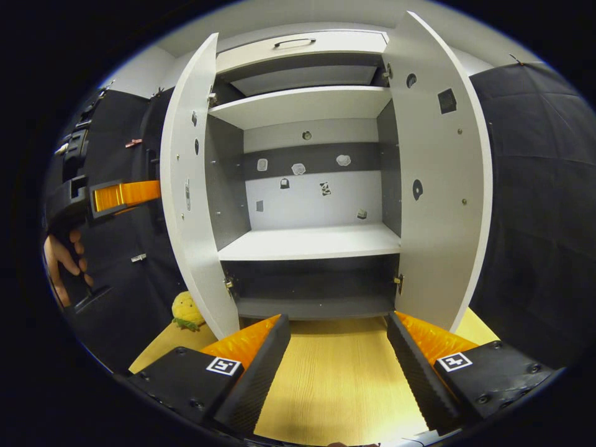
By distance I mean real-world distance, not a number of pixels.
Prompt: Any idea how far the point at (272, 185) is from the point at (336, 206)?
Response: ~9.5 inches

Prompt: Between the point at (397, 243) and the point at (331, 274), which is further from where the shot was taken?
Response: The more distant is the point at (331, 274).

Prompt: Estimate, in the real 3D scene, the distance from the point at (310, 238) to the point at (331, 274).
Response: It's about 9.4 inches.

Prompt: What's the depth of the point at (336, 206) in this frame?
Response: The point at (336, 206) sits about 26.7 inches away.

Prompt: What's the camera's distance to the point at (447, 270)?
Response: 8.5 inches, roughly.

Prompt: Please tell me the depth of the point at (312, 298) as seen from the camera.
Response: Maybe 23.0 inches.

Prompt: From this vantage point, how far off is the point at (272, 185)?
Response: Somewhere near 27.5 inches.

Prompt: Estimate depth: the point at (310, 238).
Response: Roughly 22.4 inches.

